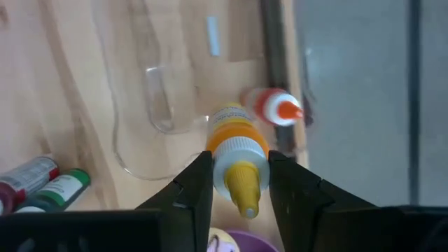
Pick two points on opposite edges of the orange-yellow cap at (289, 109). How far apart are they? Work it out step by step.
Physical size ≈ 1.8 cm
Endpoints: (278, 109), (301, 109)
Size in pixels = 301 - 278 = 23 px
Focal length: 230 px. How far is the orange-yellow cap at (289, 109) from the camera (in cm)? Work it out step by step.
Depth = focal length × physical size / size in pixels = 230 × 1.8 / 23 = 18.0 cm
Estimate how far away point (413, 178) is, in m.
1.316
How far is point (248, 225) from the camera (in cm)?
32.3
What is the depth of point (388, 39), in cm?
115.2
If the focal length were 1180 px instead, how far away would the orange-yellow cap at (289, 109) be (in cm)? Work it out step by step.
Depth = focal length × physical size / size in pixels = 1180 × 1.8 / 23 = 92.3 cm
